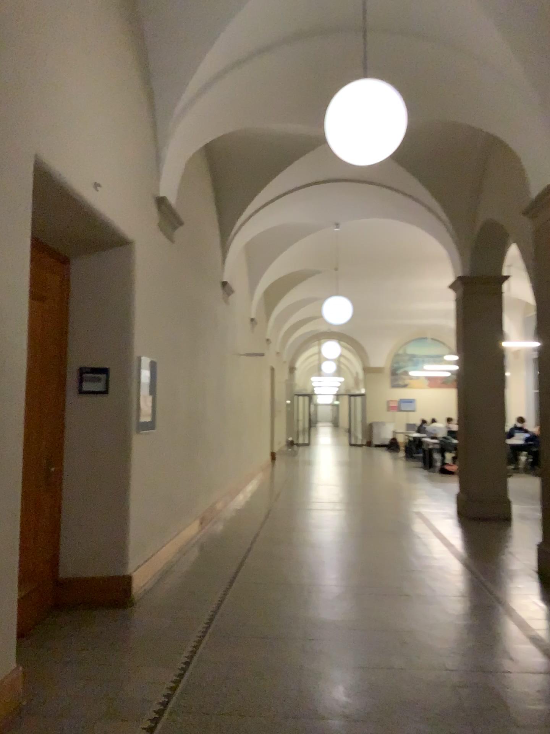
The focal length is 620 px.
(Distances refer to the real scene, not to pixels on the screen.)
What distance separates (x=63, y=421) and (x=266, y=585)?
198cm

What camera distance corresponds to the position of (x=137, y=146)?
4926 mm

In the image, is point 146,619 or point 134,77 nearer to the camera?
point 146,619

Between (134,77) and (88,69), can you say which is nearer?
(88,69)

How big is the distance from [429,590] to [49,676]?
107 inches

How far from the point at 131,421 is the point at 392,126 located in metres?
2.76

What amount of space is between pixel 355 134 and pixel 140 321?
222 cm

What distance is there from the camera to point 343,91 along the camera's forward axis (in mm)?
3590

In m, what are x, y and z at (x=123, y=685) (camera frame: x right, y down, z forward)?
(-0.76, 1.64, 3.10)

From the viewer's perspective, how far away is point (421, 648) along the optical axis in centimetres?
358

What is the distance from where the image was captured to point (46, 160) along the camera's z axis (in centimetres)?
320

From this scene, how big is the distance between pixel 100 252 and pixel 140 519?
208 cm

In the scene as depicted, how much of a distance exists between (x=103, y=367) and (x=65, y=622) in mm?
1756

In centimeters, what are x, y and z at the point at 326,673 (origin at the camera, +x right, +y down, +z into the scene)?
(28, 166, 325)

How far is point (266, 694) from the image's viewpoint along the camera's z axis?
3.03m

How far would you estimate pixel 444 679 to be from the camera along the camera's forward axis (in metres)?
3.19

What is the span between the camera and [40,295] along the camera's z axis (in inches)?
165

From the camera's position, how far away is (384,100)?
364 cm

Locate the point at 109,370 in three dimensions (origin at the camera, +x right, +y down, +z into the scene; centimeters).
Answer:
(-123, 8, 460)

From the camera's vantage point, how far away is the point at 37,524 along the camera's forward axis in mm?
4086
